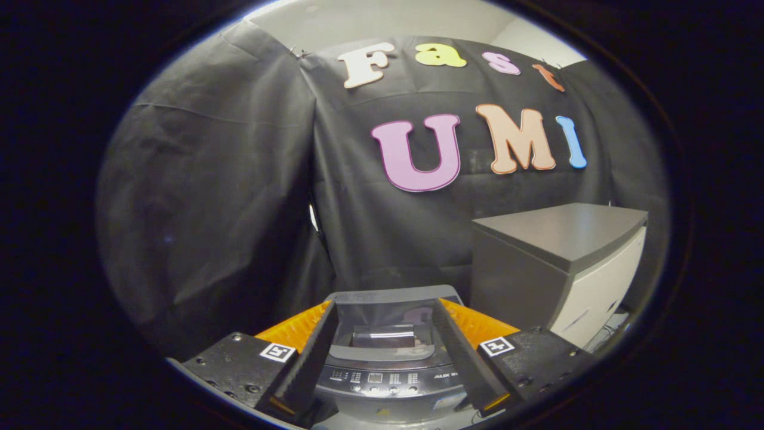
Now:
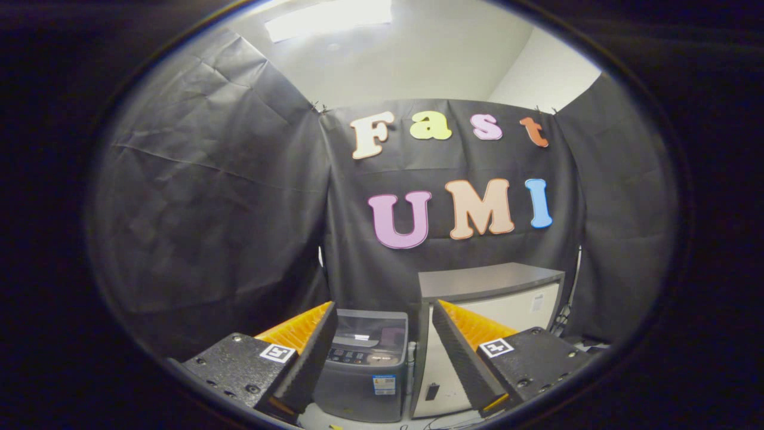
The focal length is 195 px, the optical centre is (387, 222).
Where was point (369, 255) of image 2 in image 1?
[380, 206]
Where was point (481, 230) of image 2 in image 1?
[524, 164]
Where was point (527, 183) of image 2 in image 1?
[558, 119]
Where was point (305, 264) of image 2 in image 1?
[290, 231]
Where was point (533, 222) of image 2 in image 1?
[572, 161]
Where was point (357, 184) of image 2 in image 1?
[354, 116]
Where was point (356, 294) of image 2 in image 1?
[368, 263]
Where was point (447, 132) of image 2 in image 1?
[462, 61]
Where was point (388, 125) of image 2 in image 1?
[387, 54]
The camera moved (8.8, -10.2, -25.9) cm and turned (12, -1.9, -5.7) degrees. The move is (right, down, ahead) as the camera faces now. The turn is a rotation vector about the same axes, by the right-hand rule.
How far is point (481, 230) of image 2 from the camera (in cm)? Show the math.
In image 1: (524, 164)
Lens distortion: too large to triangulate
Depth by eye ≈ 80.3 cm
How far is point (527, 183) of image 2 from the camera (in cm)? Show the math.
In image 1: (558, 119)
Lens distortion: too large to triangulate
Depth by eye ≈ 77.3 cm
